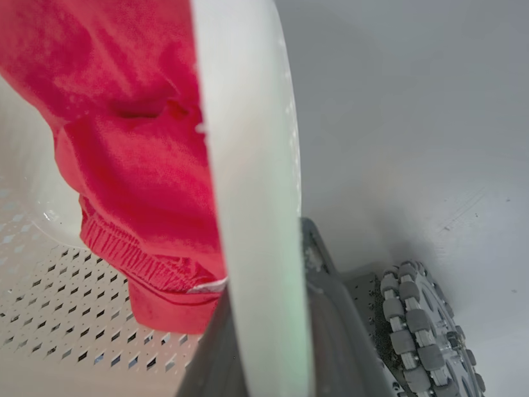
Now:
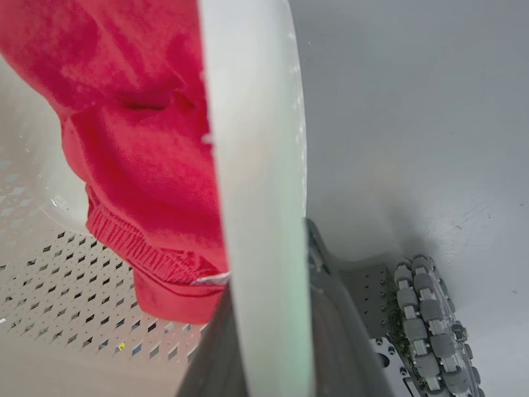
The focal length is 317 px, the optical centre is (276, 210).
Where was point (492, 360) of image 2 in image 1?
[495, 363]
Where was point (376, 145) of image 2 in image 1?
[351, 152]
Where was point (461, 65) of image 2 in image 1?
[428, 62]
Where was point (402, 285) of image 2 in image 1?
[388, 296]
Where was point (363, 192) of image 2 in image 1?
[344, 200]
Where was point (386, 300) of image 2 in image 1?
[375, 311]
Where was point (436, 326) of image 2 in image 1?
[423, 337]
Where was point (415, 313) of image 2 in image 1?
[402, 325]
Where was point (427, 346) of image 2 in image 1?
[415, 358]
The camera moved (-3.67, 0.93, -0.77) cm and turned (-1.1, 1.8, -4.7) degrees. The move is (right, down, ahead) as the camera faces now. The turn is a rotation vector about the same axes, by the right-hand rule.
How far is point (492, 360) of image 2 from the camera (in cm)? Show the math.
In image 1: (495, 363)
Lens distortion: too large to triangulate
Depth ≈ 43.6 cm
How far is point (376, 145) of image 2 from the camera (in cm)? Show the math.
In image 1: (351, 152)
Lens distortion: small
Without the rotation = (351, 152) rotated by (1.1, -1.8, 4.7) degrees = (346, 152)
Shift in x = 346 - 376 = -30 px
Pixels from centre = 346 - 276 = 70 px
Depth = (focal length * move right - pixels from centre * move ahead) / shift = (317 * (-3.67) - 70 * (-0.77)) / (-30) = (-1163.39 - (-53.9)) / (-30) = -1109.49 / (-30) = 37.0 cm
